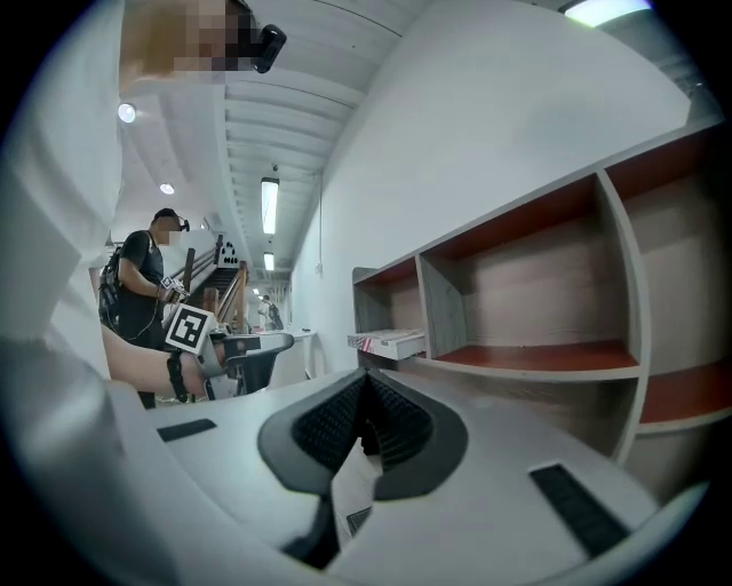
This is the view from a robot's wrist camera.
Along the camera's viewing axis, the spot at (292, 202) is 245.2 cm out.
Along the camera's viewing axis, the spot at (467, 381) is 34.4 cm out.
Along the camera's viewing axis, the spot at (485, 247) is 30.9 cm out.
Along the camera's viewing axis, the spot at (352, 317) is 96.8 cm out.
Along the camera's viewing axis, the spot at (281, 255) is 408.9 cm out.
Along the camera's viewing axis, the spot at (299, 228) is 329.1 cm out.
